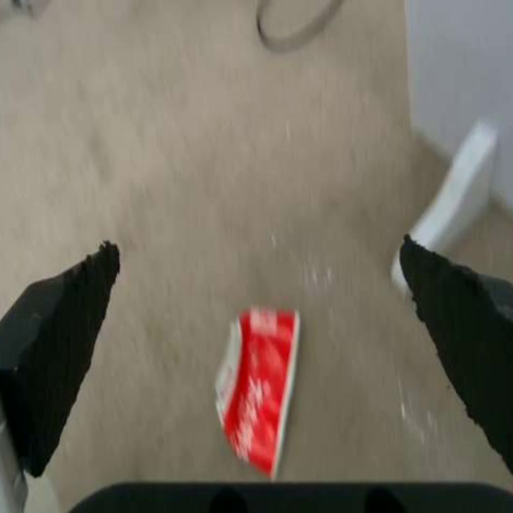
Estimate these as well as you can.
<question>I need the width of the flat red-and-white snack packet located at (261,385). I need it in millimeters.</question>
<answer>100</answer>
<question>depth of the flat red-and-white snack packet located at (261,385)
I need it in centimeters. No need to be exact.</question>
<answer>46</answer>
